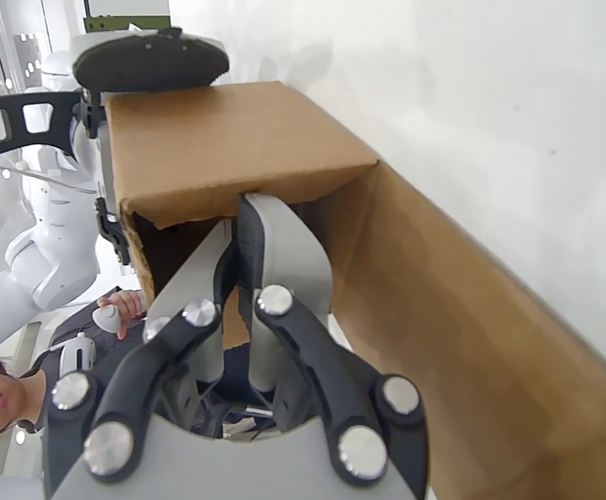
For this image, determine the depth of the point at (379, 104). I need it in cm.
9.8 centimetres.
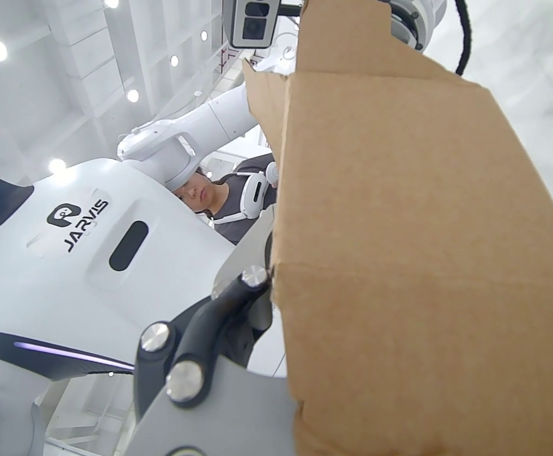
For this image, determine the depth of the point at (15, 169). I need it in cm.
367.8 centimetres.
